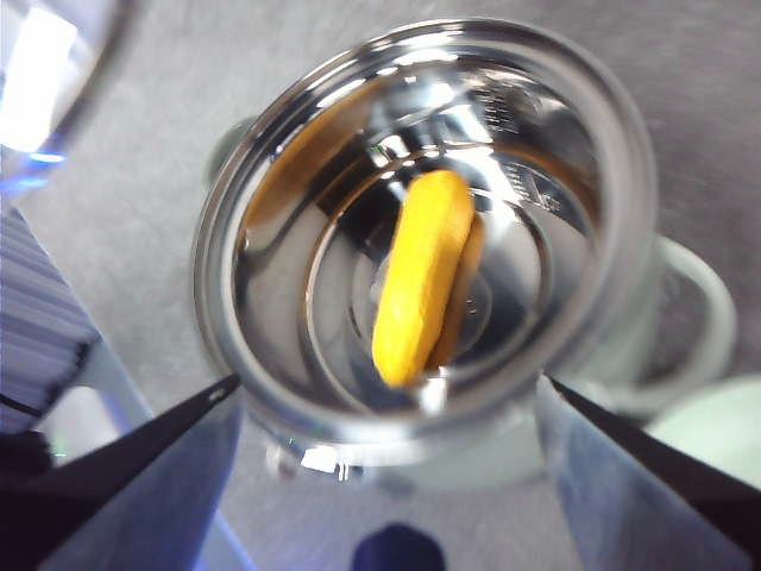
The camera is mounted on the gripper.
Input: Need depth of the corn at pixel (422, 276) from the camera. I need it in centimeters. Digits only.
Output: 29.6
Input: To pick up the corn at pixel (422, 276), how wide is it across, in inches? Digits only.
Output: 1.5
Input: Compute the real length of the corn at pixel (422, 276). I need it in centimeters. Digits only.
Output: 13.1
